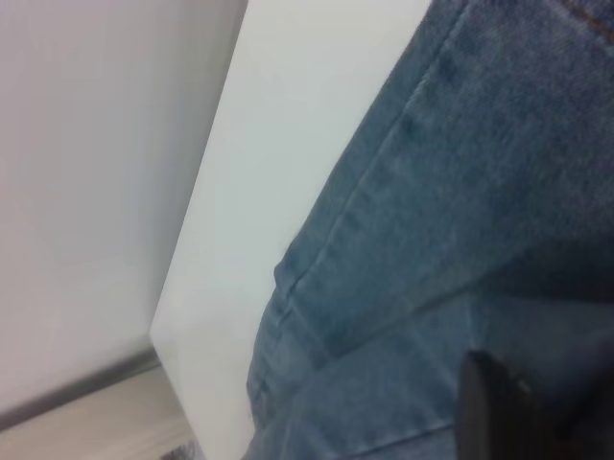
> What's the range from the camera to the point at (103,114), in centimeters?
The depth is 37.8 centimeters.
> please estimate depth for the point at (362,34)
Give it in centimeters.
Estimated at 22.0 centimeters.
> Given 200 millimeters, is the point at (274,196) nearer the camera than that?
no
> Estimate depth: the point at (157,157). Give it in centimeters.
Depth: 45.3 centimeters.
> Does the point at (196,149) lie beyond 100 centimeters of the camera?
no
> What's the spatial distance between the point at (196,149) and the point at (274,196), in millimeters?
I get 159 millimeters.
